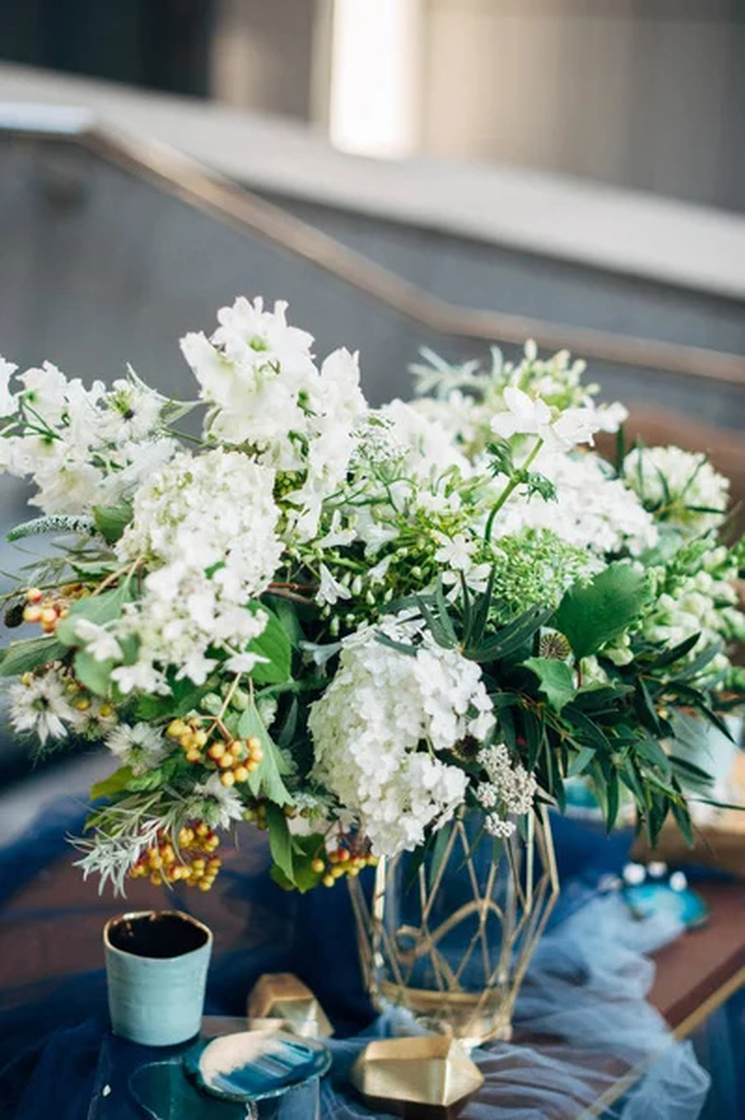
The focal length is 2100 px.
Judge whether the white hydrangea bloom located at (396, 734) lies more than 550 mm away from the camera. yes
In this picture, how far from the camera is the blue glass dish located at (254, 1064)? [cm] roughly 145.3 cm
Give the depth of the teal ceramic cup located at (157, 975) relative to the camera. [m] roughly 1.467 m
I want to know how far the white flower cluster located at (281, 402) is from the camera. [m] roughly 1.342 m
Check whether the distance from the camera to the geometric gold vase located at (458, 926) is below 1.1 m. no
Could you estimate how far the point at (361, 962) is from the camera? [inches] roughly 67.1 in
